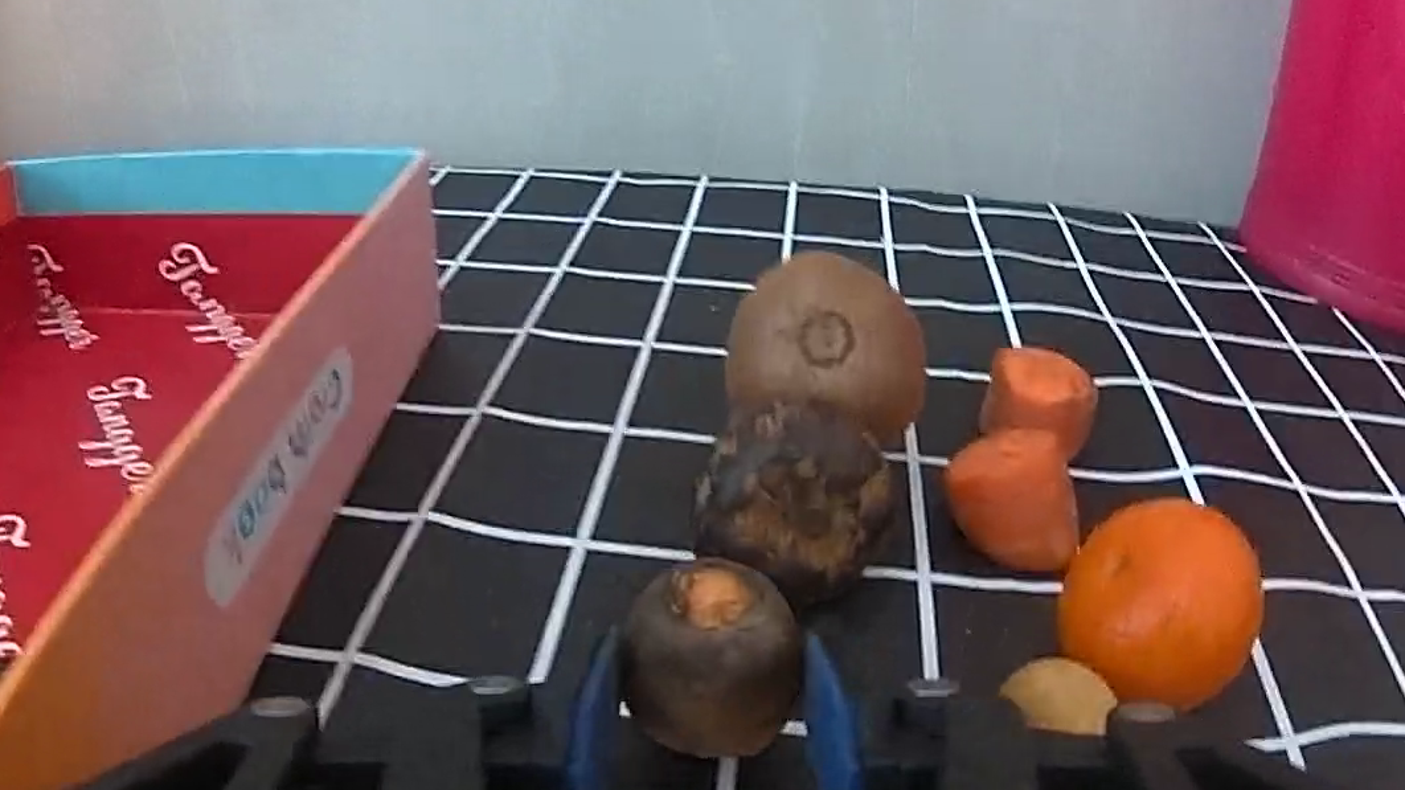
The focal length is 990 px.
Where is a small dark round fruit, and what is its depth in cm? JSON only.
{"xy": [709, 649], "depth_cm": 12.9}
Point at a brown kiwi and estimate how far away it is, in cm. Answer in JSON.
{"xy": [827, 332], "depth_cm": 22.0}
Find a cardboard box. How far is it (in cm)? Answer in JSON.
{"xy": [70, 434], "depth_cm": 24.9}
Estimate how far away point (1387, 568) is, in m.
0.23
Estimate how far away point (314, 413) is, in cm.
21.1
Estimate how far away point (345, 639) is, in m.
0.20
